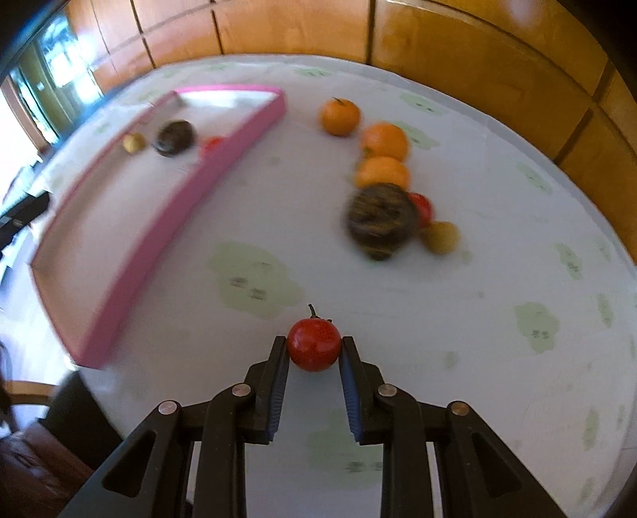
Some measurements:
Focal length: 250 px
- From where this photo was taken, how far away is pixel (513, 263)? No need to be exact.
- Roughly 6 inches.
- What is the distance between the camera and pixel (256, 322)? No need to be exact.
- Roughly 6 inches.
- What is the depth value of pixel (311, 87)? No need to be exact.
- Roughly 10 inches.
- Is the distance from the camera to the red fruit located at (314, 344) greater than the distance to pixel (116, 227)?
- No.
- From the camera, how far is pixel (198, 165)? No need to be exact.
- Roughly 6 inches.
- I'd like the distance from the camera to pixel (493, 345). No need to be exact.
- Roughly 5 inches.
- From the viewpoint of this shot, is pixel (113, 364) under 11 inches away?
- Yes.
